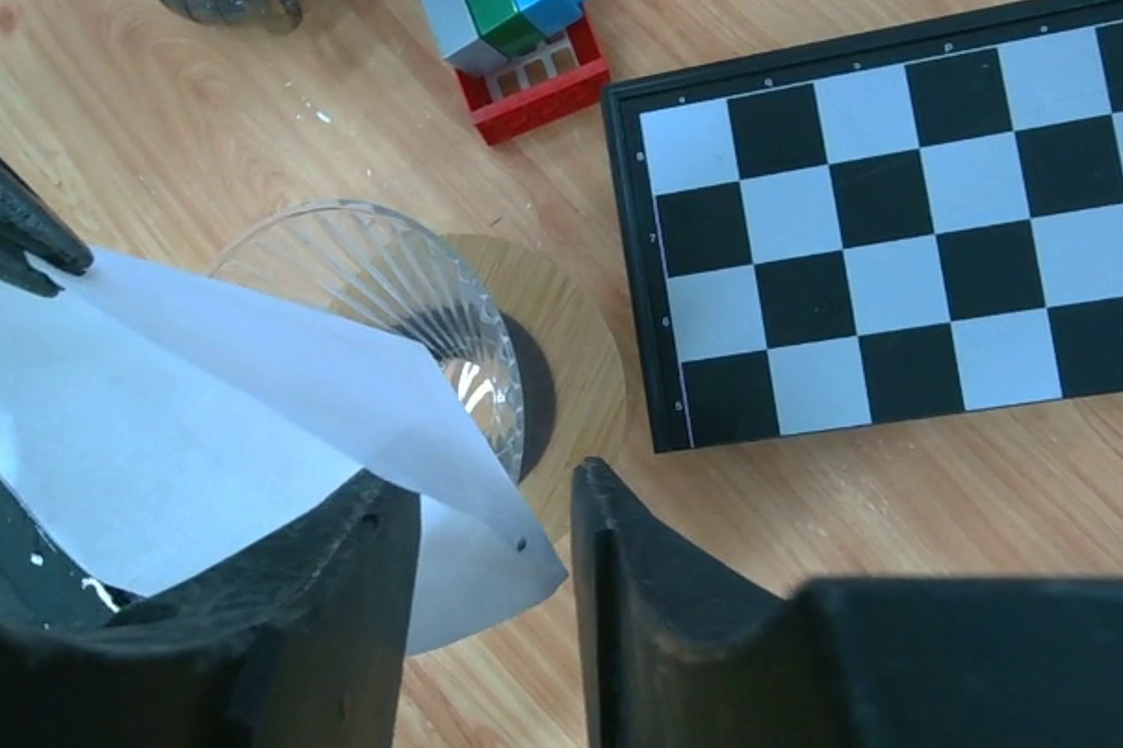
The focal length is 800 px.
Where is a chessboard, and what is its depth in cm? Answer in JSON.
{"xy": [973, 210], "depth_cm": 31.4}
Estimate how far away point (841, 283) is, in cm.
32.1
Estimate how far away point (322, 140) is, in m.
0.40
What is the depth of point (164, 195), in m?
0.41
